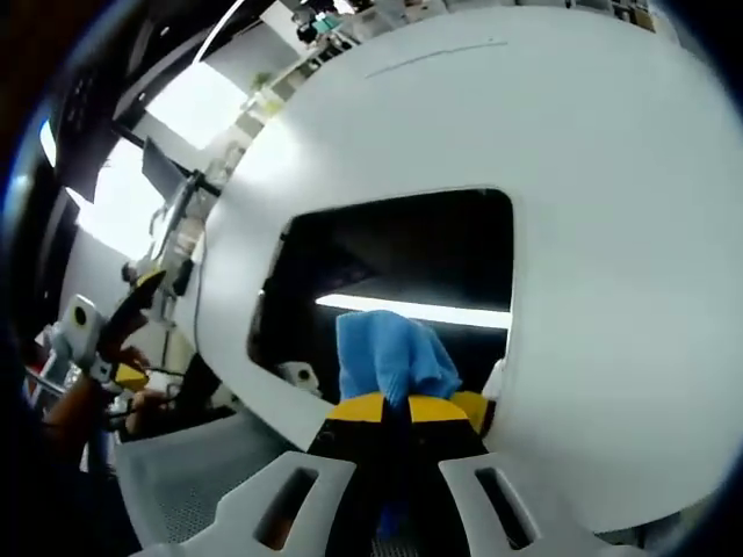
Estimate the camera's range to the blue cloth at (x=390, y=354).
The camera is 10.9 cm from the blue cloth at (x=390, y=354).
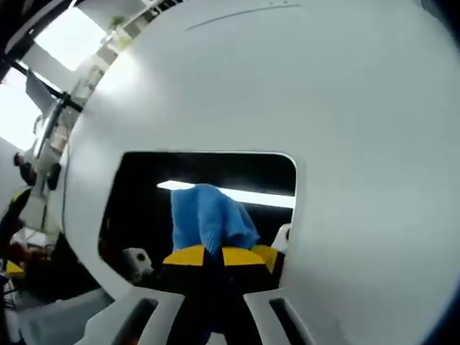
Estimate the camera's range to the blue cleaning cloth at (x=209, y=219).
The camera is 10.8 cm from the blue cleaning cloth at (x=209, y=219).
